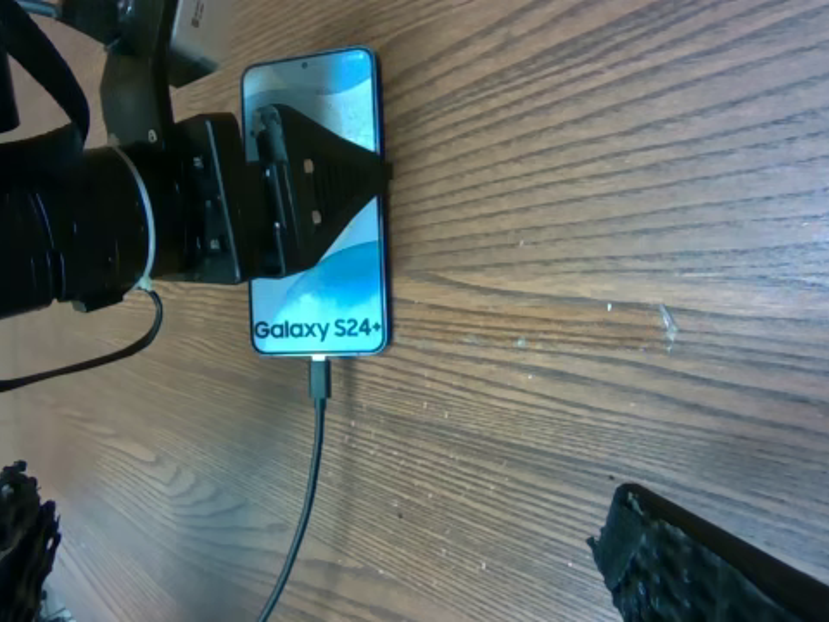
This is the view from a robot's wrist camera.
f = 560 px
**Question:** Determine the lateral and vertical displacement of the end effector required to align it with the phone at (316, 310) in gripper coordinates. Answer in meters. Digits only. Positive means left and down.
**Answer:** (+0.012, +0.052)

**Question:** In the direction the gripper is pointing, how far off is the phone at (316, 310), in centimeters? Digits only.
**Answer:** 19.6

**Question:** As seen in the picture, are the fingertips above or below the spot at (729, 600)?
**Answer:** above

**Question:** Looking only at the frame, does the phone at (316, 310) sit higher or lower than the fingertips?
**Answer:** higher

